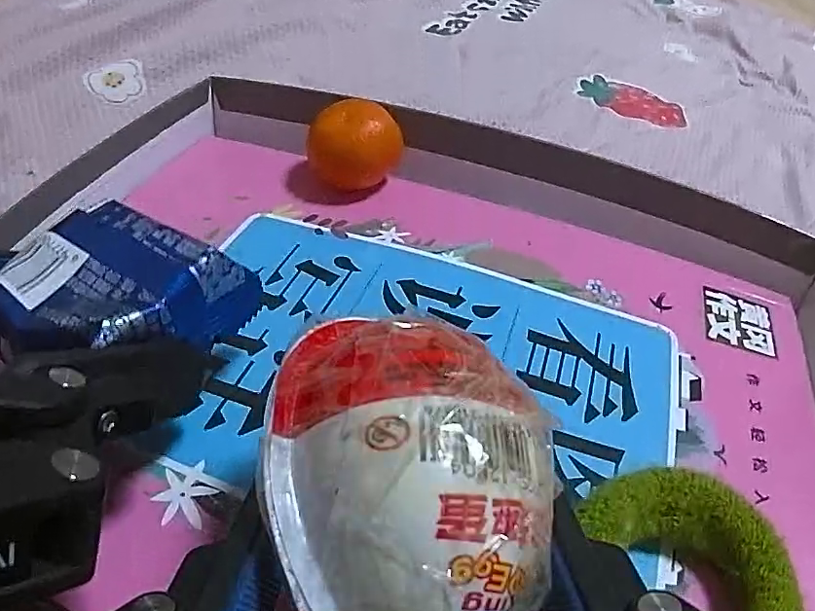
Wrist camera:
Prompt: Along the camera's depth axis, is the orange at (352, 139) closer or farther than the blue packet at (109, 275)?
(A) farther
(B) closer
Response: (A) farther

Prompt: For moving the orange at (352, 139) to the blue packet, state the direction in the image: up or down.
(A) down
(B) up
Response: (A) down

Prompt: Toward the orange at (352, 139): must the blue packet shift left or right in the frame?
(A) left
(B) right
Response: (B) right

